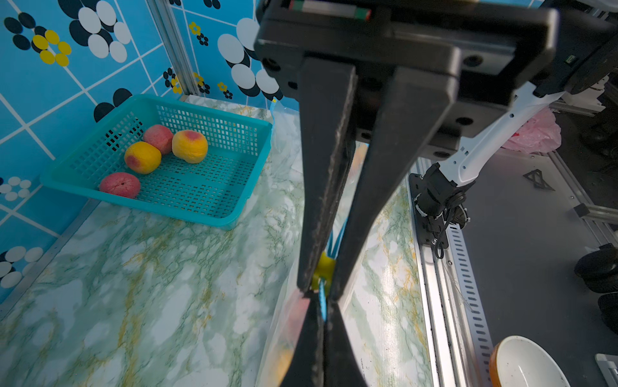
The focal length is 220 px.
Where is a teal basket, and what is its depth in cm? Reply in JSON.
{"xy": [202, 192], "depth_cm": 50.9}
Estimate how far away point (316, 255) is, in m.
0.09
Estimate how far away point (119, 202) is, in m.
0.37
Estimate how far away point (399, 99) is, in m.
0.07
